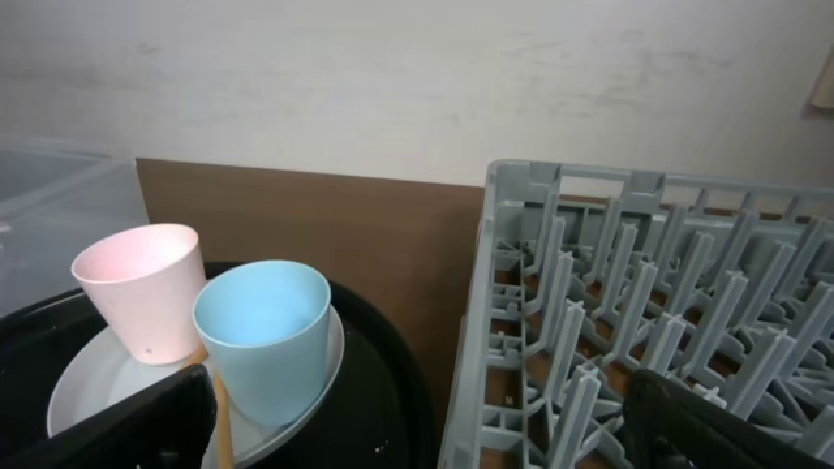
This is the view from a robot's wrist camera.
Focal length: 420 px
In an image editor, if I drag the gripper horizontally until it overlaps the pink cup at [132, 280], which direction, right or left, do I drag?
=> Left.
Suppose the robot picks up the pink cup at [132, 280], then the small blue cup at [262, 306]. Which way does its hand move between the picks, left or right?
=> Right.
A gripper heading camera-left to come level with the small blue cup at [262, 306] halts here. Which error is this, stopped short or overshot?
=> Stopped short.
